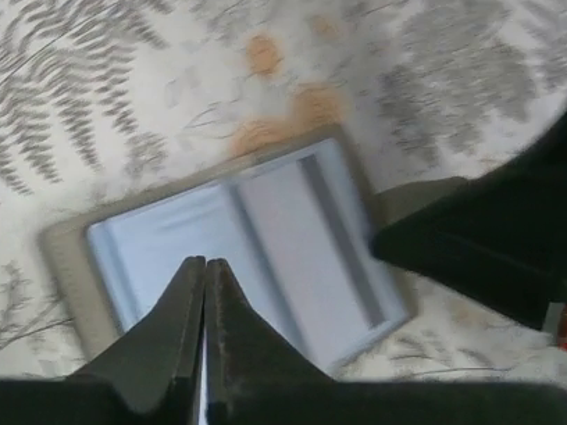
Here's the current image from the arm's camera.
the card holder @ (277, 231) depth from viewpoint: 27 cm.
Distance (the card holder @ (277, 231), the spot at pixel (514, 395)): 24 cm.
nearest pick (the spot at pixel (209, 122), the spot at pixel (505, 68)): The spot at pixel (209, 122).
the spot at pixel (2, 49) distance to camera: 22 cm.
measured distance the spot at pixel (548, 238) to the spot at pixel (256, 89): 14 cm.
the spot at pixel (256, 89) camera depth: 29 cm.
farther one between the spot at pixel (192, 131) and the spot at pixel (514, 395): The spot at pixel (192, 131).
the spot at pixel (548, 238) depth value: 24 cm.
